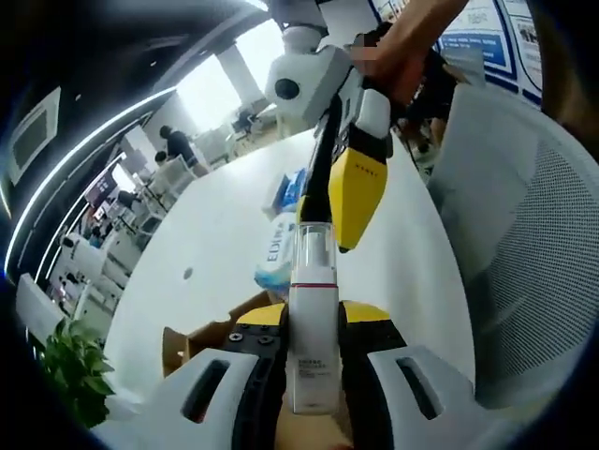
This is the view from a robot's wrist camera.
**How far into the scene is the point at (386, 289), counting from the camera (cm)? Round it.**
25 cm

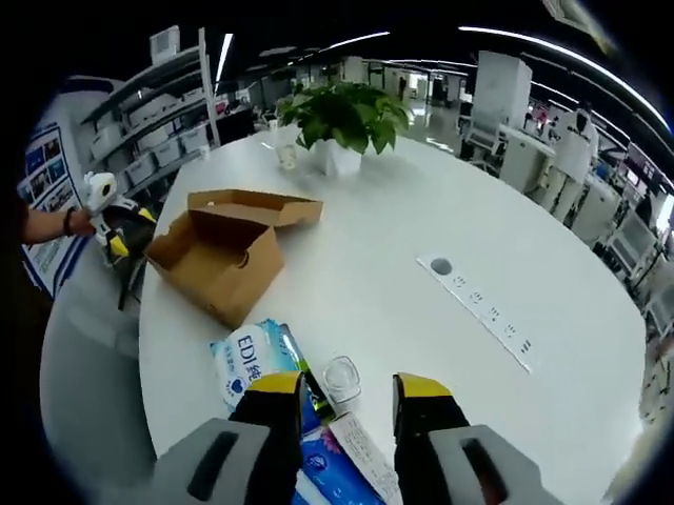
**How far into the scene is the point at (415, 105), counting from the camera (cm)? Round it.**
445 cm

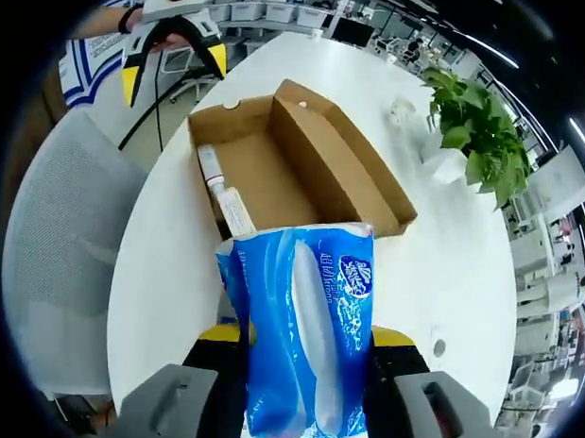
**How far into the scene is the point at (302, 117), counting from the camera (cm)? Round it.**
31 cm

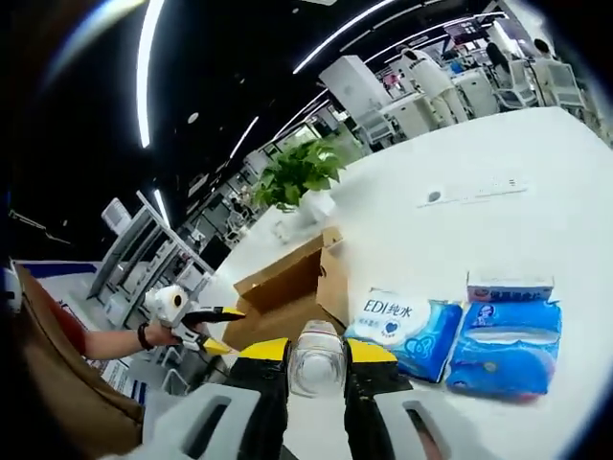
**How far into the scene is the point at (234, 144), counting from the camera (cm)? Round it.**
459 cm

